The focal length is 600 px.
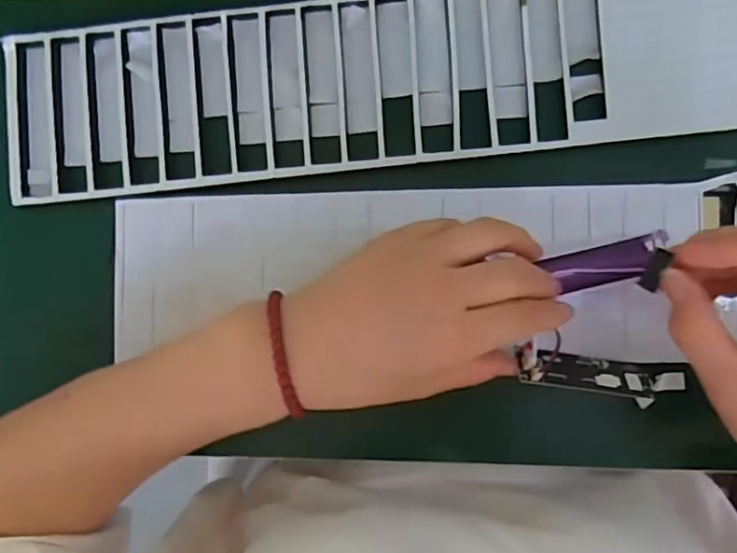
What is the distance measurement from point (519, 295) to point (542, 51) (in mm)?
174

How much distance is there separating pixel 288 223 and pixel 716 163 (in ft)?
0.86

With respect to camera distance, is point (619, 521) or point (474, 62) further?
point (474, 62)

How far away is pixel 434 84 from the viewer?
0.38 meters

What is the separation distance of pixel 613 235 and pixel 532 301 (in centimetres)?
9.9

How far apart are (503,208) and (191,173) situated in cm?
19.7

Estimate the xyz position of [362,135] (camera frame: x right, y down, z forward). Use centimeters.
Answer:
(-0.4, -8.8, 38.0)

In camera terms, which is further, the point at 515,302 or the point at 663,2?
the point at 663,2

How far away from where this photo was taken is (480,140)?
0.37 m

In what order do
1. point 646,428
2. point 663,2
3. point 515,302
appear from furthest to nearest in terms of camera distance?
1. point 646,428
2. point 663,2
3. point 515,302

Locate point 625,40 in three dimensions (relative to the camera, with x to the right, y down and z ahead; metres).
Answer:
(0.157, -0.144, 0.363)

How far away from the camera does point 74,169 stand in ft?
1.30

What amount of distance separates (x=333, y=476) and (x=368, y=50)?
269 mm

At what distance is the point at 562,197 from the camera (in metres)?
0.36

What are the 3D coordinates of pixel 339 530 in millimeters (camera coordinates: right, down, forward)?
(-14, 123, 291)

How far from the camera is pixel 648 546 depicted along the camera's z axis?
28.4 centimetres

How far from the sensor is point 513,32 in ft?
1.23

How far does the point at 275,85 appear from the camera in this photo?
390 mm

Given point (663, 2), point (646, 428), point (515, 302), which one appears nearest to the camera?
point (515, 302)

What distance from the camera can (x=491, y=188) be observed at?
36.9 centimetres

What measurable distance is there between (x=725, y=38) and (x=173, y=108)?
34.6 cm

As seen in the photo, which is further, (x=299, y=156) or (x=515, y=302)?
(x=299, y=156)

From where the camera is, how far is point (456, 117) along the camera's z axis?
0.37 meters
